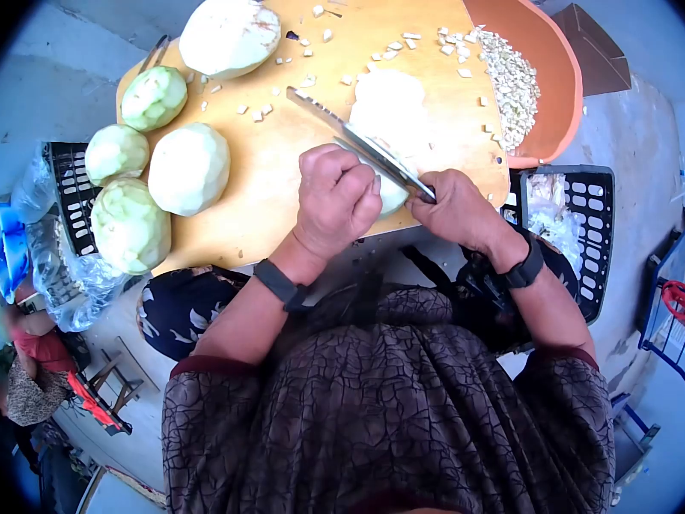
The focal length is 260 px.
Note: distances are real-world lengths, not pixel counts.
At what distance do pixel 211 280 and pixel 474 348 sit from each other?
0.329m

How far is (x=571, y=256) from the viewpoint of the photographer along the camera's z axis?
52.4cm

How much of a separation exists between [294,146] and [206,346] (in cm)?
26.2

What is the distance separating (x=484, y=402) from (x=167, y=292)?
0.335 m

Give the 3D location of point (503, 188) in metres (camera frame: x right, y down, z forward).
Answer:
(0.246, -0.108, 0.340)

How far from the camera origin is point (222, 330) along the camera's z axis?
0.252 m

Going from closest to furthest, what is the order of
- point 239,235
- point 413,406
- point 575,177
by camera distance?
point 413,406 < point 239,235 < point 575,177

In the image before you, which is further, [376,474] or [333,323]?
[333,323]

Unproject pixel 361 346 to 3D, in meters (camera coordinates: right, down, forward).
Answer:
(0.019, 0.090, 0.253)

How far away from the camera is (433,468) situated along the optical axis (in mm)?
129

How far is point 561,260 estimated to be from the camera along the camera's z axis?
275 millimetres

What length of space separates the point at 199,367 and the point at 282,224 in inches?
8.42

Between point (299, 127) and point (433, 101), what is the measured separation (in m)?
0.185

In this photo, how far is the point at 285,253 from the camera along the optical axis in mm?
284

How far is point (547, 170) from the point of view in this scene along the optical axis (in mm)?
382

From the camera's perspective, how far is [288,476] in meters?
0.135

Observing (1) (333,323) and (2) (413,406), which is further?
(1) (333,323)

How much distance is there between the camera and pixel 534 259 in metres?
0.210

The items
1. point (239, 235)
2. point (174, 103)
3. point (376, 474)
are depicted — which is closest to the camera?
point (376, 474)

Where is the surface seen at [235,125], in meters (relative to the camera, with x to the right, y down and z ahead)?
(-0.146, -0.176, 0.301)

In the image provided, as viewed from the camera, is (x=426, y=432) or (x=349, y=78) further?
(x=349, y=78)

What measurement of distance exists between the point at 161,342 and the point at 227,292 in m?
0.110

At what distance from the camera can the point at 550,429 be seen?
138 mm
